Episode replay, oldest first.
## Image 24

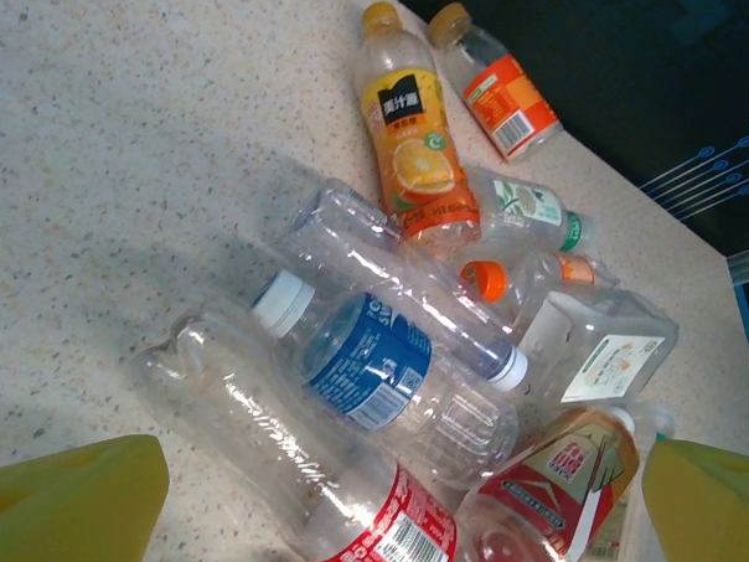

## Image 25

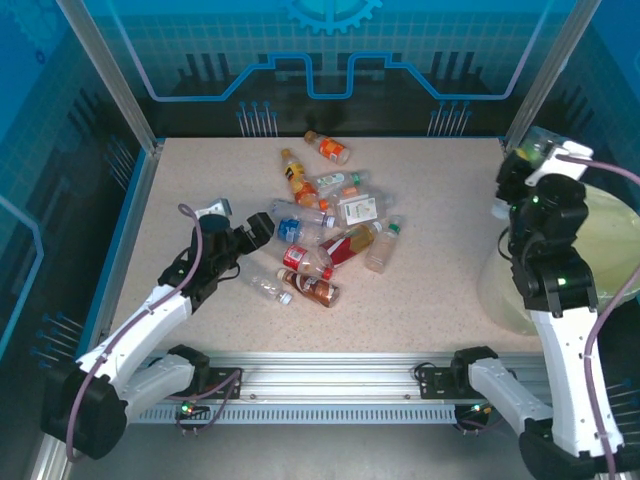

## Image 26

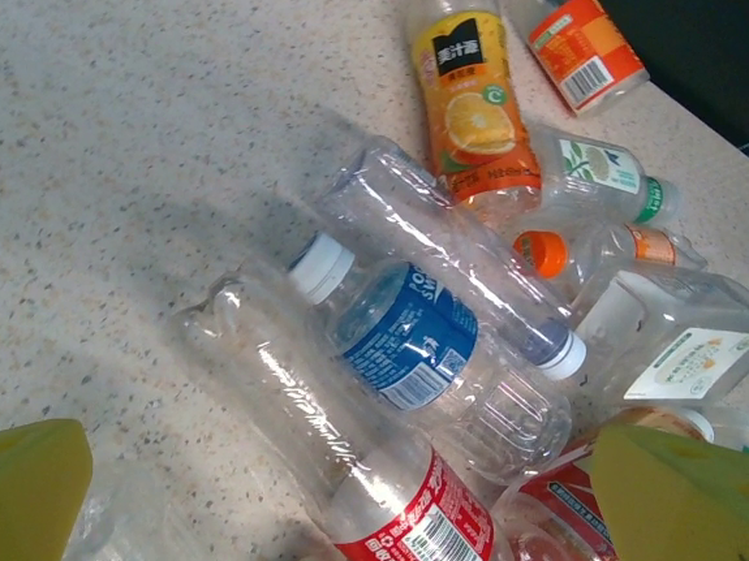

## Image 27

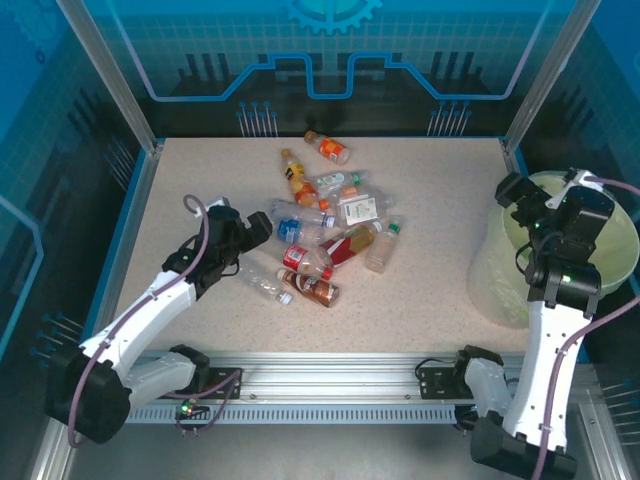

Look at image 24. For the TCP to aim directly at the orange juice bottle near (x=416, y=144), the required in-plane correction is 0.7 cm right and 1.0 cm up.
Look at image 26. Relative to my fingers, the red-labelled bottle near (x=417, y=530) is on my right.
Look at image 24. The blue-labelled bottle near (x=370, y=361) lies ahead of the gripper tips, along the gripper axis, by 12.5 cm.
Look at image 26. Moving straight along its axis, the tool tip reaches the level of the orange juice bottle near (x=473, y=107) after 24.7 cm.
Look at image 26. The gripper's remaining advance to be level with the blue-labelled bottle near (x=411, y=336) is 12.1 cm.
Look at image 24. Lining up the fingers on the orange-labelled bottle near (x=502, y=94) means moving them 8.7 cm right and 2.9 cm up.
